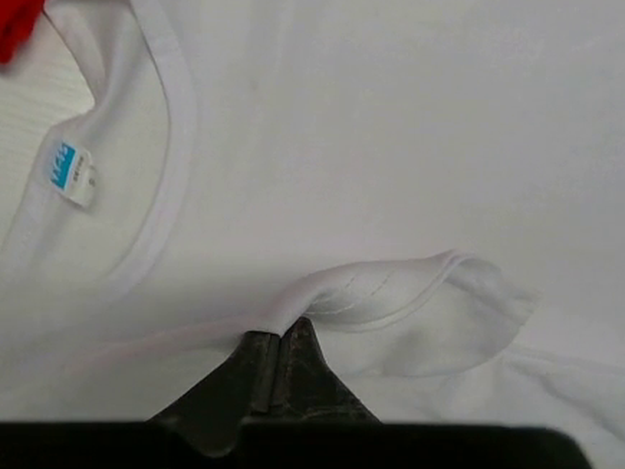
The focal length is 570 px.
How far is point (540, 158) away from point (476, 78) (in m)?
0.064

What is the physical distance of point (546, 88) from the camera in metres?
0.348

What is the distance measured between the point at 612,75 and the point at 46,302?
358mm

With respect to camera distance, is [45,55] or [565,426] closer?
[45,55]

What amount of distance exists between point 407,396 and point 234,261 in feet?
0.415

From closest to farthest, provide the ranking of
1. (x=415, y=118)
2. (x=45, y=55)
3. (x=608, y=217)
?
(x=45, y=55) < (x=415, y=118) < (x=608, y=217)

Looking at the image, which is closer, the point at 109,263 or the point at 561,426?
the point at 109,263

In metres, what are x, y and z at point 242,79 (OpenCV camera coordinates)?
(-0.037, -0.081, 0.301)

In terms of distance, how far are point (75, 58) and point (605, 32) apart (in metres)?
0.311

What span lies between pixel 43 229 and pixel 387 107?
194mm

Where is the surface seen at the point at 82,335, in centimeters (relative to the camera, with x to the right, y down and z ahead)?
(-11.8, 5.2, 28.4)

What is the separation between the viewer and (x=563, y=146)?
1.155 ft

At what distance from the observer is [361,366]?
11.90 inches

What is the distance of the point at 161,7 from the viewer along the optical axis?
290 millimetres

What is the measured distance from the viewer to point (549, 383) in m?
0.346

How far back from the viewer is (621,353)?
36.8cm

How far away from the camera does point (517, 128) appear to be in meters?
0.343

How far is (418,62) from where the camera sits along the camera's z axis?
0.326 meters

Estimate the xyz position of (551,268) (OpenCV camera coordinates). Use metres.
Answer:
(0.149, 0.021, 0.352)

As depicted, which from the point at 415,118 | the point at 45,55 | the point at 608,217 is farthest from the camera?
the point at 608,217

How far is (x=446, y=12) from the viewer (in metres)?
0.329

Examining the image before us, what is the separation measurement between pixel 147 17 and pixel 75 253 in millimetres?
124

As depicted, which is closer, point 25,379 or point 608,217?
point 25,379
